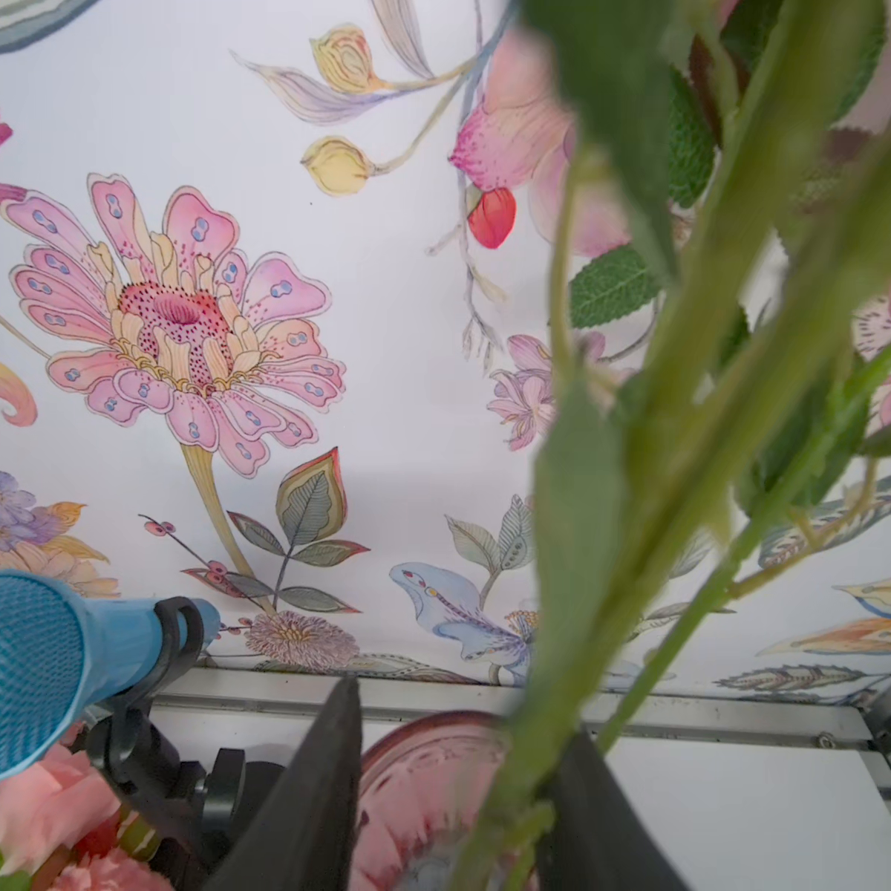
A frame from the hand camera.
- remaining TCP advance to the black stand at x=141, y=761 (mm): 56
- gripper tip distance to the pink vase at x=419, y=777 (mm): 93
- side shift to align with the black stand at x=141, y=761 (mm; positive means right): -117
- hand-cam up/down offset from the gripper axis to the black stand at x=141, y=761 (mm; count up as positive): -108
